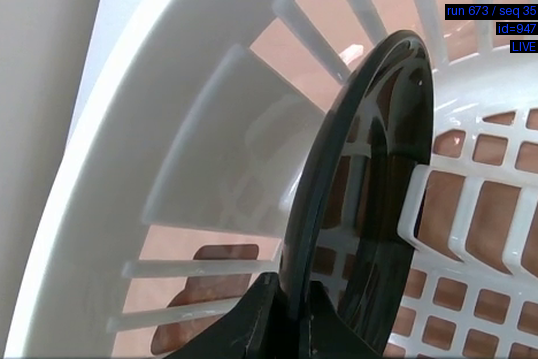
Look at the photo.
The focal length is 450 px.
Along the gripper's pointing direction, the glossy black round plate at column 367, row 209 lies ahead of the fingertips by 38 millimeters.
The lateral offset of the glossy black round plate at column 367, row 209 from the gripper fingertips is 28 millimeters right.
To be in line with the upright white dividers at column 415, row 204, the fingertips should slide 54 millimeters right.
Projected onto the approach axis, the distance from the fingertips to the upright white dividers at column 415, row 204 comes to 61 millimeters.
